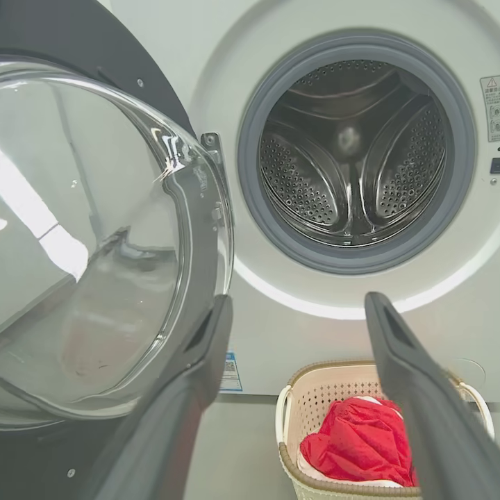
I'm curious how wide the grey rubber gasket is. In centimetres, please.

31.2 centimeters

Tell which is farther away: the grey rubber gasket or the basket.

the basket

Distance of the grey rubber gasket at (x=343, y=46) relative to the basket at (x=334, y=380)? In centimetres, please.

51.6 centimeters

